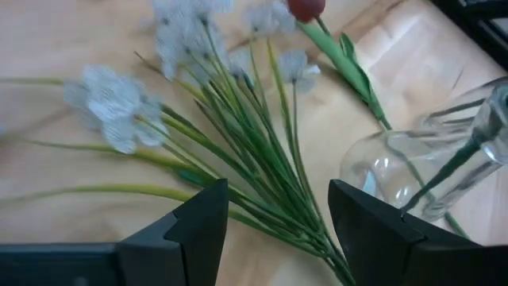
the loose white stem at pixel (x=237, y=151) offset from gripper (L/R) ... 23 mm to the left
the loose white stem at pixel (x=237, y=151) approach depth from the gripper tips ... 70 mm
